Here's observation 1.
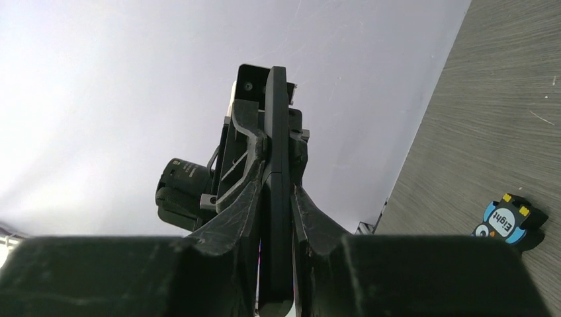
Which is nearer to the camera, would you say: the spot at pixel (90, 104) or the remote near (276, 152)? The remote near (276, 152)
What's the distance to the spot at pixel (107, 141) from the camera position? Approximately 25.7 in
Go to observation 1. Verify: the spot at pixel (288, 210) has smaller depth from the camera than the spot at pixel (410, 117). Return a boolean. True
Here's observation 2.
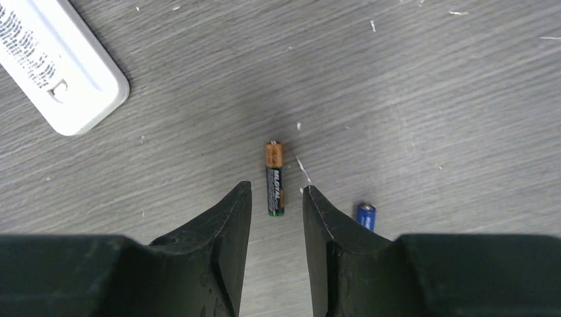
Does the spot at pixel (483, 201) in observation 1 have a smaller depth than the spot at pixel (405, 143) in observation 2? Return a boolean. False
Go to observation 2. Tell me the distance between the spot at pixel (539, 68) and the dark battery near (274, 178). Approximately 5.7 in
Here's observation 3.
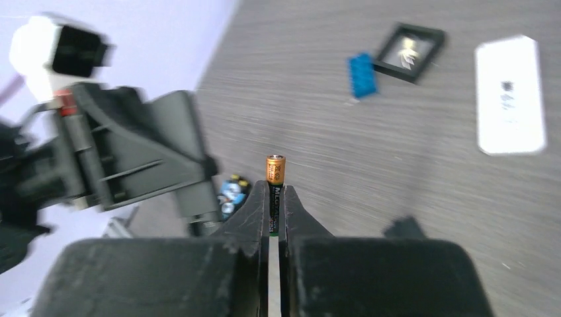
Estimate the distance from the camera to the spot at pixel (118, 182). Approximately 8.8 in
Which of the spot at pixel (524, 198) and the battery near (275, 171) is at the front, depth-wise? The battery near (275, 171)
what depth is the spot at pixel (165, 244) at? Approximately 1.3 in
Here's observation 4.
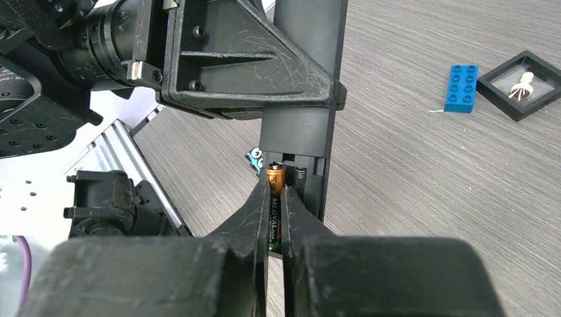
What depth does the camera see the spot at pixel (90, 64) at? Approximately 7.5 in
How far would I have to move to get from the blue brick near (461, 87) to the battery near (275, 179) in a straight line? Approximately 13.6 in
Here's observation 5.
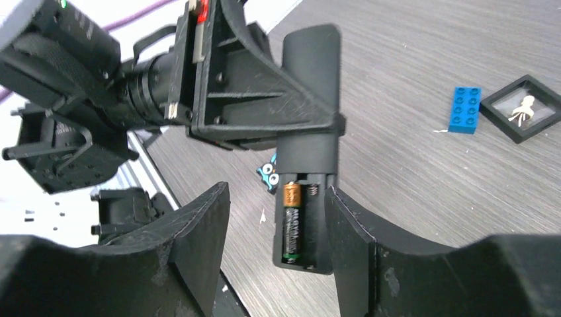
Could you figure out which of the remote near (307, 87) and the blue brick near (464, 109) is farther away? The blue brick
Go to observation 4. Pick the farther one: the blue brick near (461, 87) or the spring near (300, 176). The blue brick
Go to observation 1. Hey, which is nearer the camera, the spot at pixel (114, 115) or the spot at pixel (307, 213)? The spot at pixel (307, 213)
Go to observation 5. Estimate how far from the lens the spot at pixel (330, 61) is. Approximately 6.7 in
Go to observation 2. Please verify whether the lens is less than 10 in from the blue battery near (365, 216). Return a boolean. True
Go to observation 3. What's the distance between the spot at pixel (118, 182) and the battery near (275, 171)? Approximately 6.1 in
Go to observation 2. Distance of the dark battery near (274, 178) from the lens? Approximately 6.3 in
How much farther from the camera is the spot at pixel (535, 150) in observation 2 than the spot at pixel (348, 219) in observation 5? 2.0 in
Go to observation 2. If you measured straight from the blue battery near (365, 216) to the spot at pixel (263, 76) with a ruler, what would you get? Approximately 3.7 in
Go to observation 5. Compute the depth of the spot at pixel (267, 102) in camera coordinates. Approximately 6.9 in
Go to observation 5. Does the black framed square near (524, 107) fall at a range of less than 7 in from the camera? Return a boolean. False
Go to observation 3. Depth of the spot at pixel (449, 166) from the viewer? Approximately 12.4 in
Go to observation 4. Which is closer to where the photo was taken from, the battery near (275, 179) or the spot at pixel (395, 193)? The battery near (275, 179)
